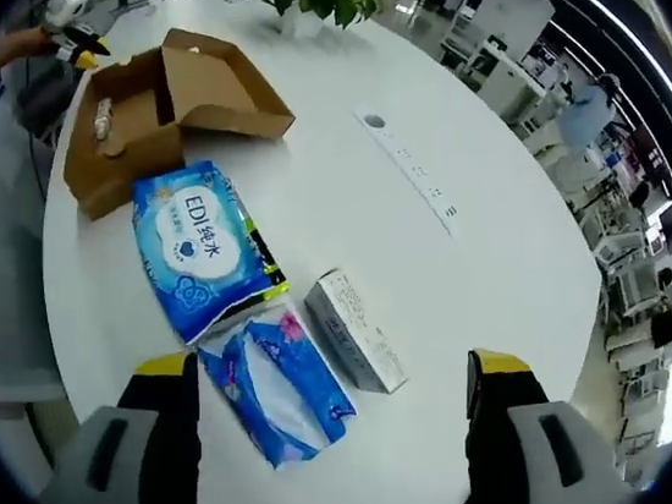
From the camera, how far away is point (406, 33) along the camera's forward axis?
3176 mm

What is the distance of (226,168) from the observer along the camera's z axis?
1.011ft

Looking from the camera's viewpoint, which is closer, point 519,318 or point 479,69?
point 519,318

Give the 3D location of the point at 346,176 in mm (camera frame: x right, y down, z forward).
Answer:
(15, -105, 351)

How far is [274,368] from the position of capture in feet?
0.604

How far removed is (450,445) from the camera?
0.753ft

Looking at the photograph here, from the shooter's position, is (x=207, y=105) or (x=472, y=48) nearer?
(x=207, y=105)

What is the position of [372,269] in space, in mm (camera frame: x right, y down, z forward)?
(42, 21, 302)

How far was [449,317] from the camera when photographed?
302 millimetres

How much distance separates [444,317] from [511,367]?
228mm

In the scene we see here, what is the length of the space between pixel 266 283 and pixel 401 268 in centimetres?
16.9

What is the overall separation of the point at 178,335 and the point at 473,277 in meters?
0.382

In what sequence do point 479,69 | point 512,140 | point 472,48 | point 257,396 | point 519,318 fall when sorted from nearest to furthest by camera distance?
1. point 257,396
2. point 519,318
3. point 512,140
4. point 472,48
5. point 479,69

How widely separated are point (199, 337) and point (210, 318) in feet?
0.093

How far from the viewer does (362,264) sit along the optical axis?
301 mm

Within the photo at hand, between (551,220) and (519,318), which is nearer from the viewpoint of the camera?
(519,318)

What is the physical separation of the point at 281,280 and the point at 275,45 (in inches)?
23.98

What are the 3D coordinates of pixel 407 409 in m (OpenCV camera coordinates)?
(0.080, 0.177, 0.242)

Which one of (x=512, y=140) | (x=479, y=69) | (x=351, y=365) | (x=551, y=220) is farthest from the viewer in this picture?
(x=479, y=69)

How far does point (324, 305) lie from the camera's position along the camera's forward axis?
8.77 inches

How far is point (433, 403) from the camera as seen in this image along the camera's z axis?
0.823 feet

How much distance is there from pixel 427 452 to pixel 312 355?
194 mm

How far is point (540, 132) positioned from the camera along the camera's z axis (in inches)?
64.87
